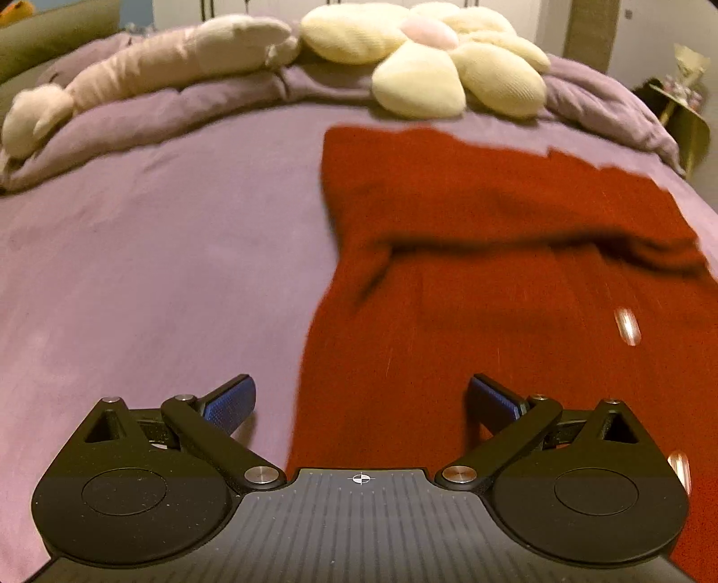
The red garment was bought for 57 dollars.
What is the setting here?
It is a bedroom, with the camera looking across a bed with mauve covers.
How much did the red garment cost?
The red garment cost 57 dollars.
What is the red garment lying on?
the bed
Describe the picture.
A two-fingered gripper is over a red garment laid out on a mauve bed, with a long pale pink plush and a yellow flower-shaped cushion at the far side.
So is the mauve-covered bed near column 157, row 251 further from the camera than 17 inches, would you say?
nope
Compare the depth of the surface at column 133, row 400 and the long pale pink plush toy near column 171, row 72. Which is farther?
the long pale pink plush toy near column 171, row 72
